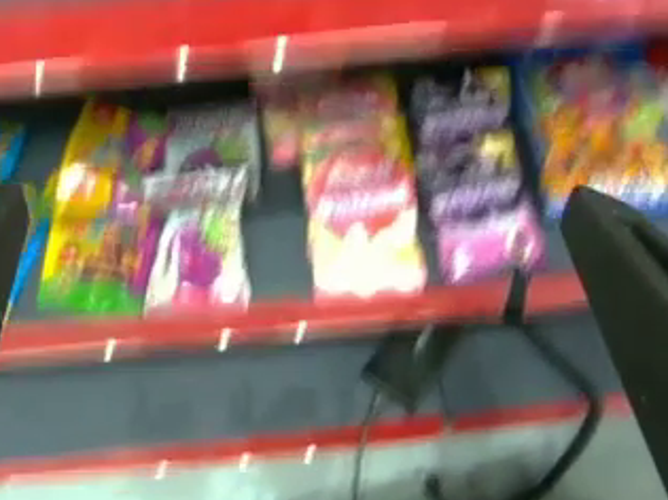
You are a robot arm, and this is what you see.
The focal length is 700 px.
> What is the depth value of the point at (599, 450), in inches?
43.9
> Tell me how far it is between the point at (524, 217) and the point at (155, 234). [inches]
14.9
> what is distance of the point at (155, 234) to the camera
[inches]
27.3
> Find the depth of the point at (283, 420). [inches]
39.5
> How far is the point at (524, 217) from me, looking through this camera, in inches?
29.0
